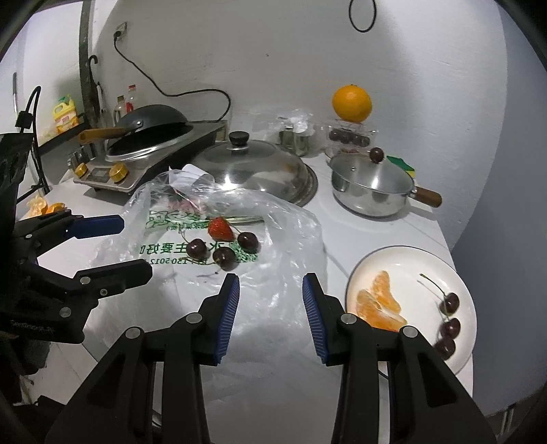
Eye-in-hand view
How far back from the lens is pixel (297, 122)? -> 0.480 meters.
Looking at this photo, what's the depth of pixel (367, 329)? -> 0.070 meters.
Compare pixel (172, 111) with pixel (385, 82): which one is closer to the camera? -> Pixel (385, 82).
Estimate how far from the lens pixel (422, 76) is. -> 0.365 meters.
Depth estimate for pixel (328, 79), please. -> 0.483 meters.
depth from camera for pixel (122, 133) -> 0.411 meters.
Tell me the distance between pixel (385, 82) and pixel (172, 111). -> 0.647 meters.
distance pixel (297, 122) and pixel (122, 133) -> 0.458 meters.
